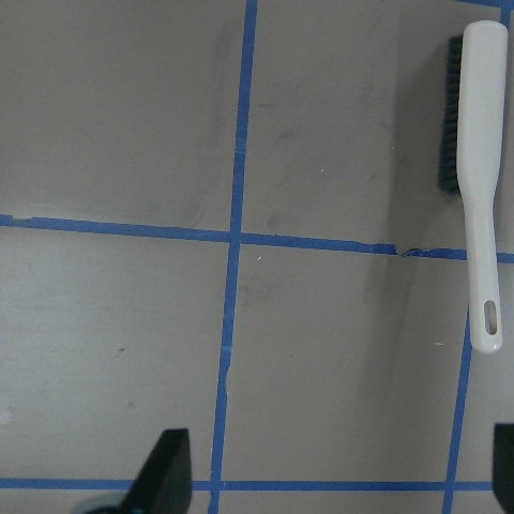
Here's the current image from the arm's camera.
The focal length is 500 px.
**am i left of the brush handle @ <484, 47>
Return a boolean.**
true

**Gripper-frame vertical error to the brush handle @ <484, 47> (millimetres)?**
Up 206 mm.

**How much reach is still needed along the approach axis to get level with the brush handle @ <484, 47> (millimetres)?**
275 mm.

